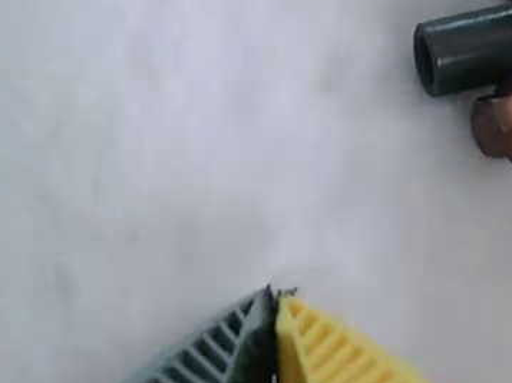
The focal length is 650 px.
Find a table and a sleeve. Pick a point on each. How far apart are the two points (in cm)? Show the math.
Table: at (65, 55), depth ≈ 16.3 cm
Sleeve: at (496, 49), depth ≈ 14.9 cm
Gap across the image ≈ 10.4 cm
Depth gap = 16.3 − 14.9 = 1.4 cm
Distance = √(gap across the image² + depth gap²) = √(10.4² + 1.4²) = 10.5 cm
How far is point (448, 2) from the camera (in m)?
0.166
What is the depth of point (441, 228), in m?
0.155
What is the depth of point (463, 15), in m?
0.154
